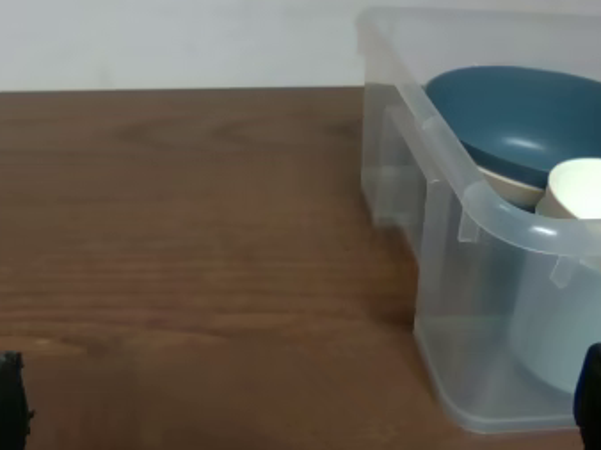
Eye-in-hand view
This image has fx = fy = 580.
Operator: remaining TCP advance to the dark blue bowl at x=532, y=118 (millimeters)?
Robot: 343 mm.
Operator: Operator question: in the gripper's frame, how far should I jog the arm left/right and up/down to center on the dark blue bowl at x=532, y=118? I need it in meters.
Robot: 0.185 m to the right, 0.084 m down.
